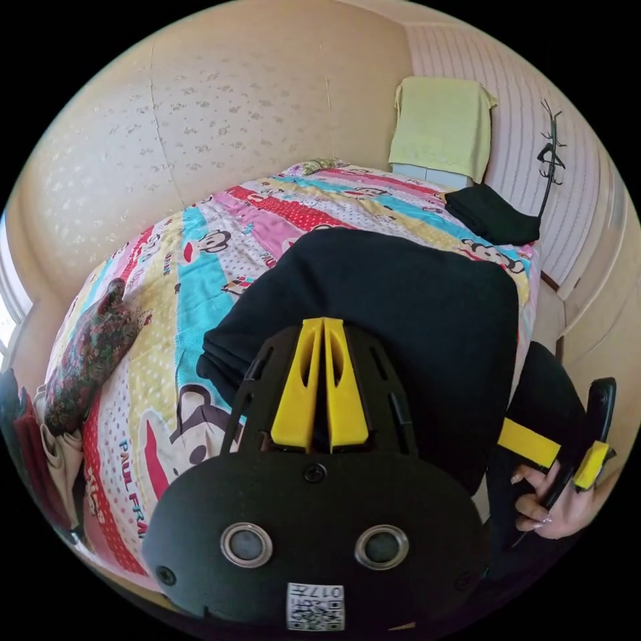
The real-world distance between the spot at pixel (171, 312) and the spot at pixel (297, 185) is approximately nine hundred ninety-three millimetres.
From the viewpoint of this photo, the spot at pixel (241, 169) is one thousand twenty-seven millimetres away.
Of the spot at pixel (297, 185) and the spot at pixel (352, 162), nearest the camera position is the spot at pixel (297, 185).
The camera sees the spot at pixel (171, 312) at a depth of three hundred three millimetres.
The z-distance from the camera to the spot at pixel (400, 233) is four hundred twenty-four millimetres.
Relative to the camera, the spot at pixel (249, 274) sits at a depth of three hundred sixty-four millimetres.
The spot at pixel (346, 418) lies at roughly sixty-seven millimetres from the camera.
